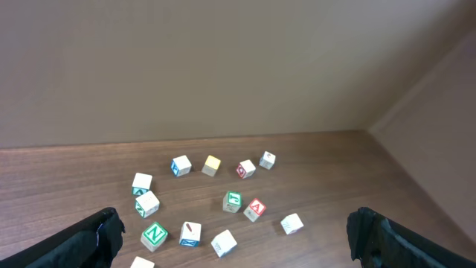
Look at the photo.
estimated width of the cube at [224, 243] = 39 mm
the cube at [224, 243] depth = 417 mm
